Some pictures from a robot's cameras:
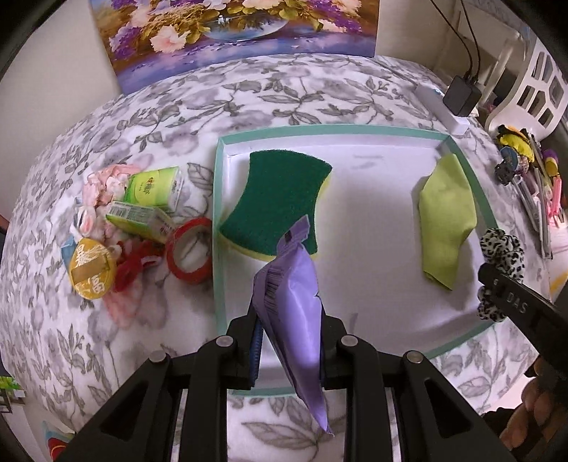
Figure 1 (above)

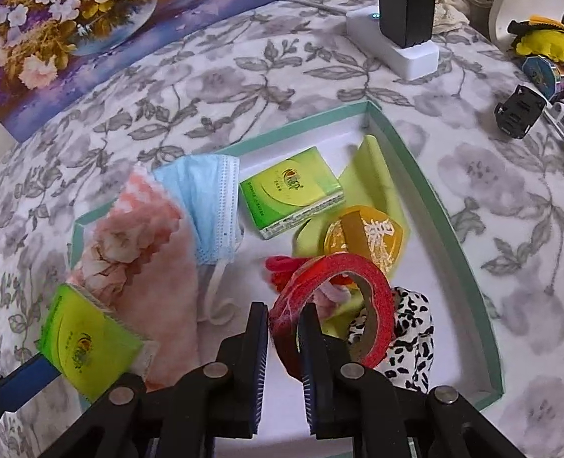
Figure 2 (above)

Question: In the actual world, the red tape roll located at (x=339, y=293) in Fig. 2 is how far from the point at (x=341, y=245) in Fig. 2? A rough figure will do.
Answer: The direct distance between the red tape roll located at (x=339, y=293) in Fig. 2 and the point at (x=341, y=245) in Fig. 2 works out to 30 mm.

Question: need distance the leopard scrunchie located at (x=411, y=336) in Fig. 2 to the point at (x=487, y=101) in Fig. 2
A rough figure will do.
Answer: From the leopard scrunchie located at (x=411, y=336) in Fig. 2 to the point at (x=487, y=101) in Fig. 2 it is 243 mm.

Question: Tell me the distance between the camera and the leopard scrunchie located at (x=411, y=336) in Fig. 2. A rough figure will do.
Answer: The z-distance from the camera to the leopard scrunchie located at (x=411, y=336) in Fig. 2 is 136 mm.

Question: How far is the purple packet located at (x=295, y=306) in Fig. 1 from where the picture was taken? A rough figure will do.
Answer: The camera depth at the purple packet located at (x=295, y=306) in Fig. 1 is 79 mm.

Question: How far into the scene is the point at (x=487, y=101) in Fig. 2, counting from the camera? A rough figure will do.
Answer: The point at (x=487, y=101) in Fig. 2 is at a depth of 232 mm.

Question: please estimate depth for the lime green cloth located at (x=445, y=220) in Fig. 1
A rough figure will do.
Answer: The distance between the lens and the lime green cloth located at (x=445, y=220) in Fig. 1 is 173 mm.

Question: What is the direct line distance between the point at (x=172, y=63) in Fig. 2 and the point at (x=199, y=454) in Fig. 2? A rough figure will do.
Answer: The segment joining the point at (x=172, y=63) in Fig. 2 and the point at (x=199, y=454) in Fig. 2 has a length of 449 mm.

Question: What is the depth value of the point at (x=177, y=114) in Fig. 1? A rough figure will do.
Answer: The z-distance from the camera to the point at (x=177, y=114) in Fig. 1 is 277 mm.

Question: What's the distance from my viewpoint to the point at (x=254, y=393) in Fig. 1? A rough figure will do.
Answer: From where the picture was taken, the point at (x=254, y=393) in Fig. 1 is about 119 mm away.

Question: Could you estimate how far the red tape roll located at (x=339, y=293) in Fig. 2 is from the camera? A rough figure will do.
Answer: From the lens, the red tape roll located at (x=339, y=293) in Fig. 2 is about 179 mm away.

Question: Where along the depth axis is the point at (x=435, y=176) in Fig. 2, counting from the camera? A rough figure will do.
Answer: Relative to the camera, the point at (x=435, y=176) in Fig. 2 sits at a depth of 216 mm.

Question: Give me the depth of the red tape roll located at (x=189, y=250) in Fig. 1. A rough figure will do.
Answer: From the lens, the red tape roll located at (x=189, y=250) in Fig. 1 is about 190 mm away.

